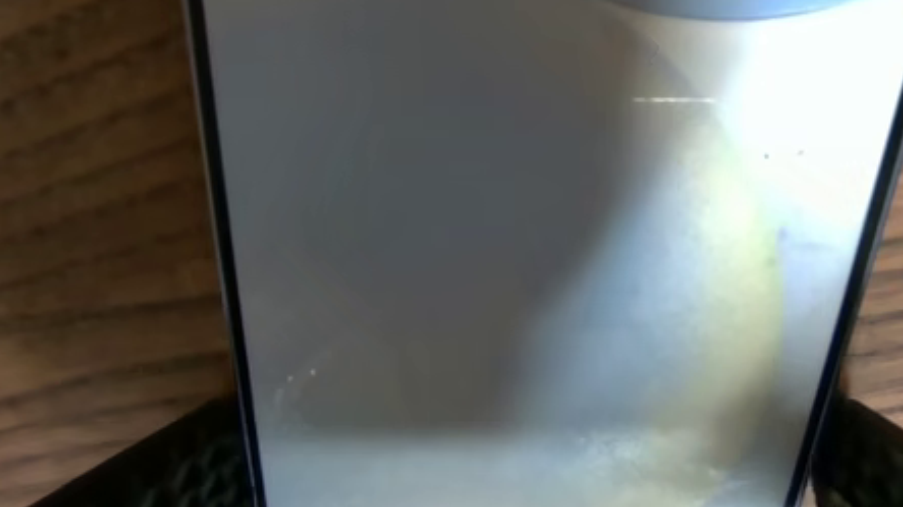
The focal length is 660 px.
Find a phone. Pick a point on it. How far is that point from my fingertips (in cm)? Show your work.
Where the fingertips would meet: pixel (509, 436), depth ~ 9.5 cm
Phone: pixel (562, 41), depth ~ 6.6 cm
Ahead = object depth - fingertip depth = 6.6 - 9.5 = -2.9 cm
Right of the fingertips ~ 0.6 cm
Down from the fingertips ~ -5.0 cm
Distance = sqrt(ahead**2 + right**2 + down**2) = sqrt((-2.9)**2 + 0.6**2 + (-5.0)**2) = 5.8 cm
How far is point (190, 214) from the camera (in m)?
0.085
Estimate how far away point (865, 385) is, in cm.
9.5
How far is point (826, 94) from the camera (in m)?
0.069
